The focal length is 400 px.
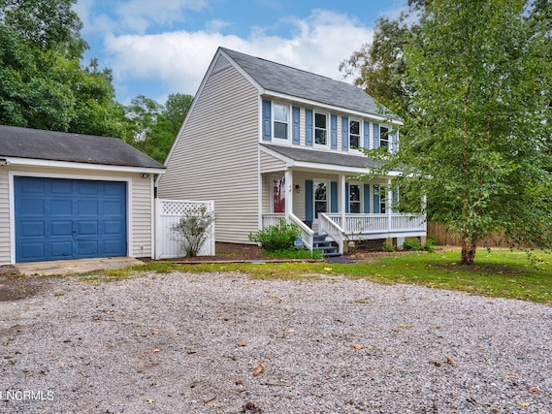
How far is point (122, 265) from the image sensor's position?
9787mm

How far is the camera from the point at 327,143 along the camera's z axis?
16.1 m

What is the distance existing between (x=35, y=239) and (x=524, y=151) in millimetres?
11928

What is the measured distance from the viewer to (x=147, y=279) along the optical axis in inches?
313

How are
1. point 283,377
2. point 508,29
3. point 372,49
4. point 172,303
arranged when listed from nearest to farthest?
1. point 283,377
2. point 172,303
3. point 508,29
4. point 372,49

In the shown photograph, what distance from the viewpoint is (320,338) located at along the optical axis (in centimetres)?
420

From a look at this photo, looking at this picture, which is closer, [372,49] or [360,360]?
[360,360]

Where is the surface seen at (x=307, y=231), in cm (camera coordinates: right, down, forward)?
(98, 76, 1248)

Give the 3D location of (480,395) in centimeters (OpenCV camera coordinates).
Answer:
(150, 138, 291)

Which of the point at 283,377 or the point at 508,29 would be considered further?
the point at 508,29

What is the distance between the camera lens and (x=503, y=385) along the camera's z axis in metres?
3.06

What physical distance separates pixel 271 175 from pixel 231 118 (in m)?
2.90

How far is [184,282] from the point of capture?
763 cm

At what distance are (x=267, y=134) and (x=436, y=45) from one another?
21.0 ft

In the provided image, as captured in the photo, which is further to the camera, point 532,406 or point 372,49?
point 372,49

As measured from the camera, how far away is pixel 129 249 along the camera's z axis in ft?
36.9

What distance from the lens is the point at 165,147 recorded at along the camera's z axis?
35.0 m

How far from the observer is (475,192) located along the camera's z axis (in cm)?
862

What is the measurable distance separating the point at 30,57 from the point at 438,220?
2009 cm

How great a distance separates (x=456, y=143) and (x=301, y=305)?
602cm

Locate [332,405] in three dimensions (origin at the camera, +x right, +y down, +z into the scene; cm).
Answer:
(39, 138, 274)

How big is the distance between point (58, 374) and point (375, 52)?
2801cm

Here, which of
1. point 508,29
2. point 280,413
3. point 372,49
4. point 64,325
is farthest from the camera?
point 372,49
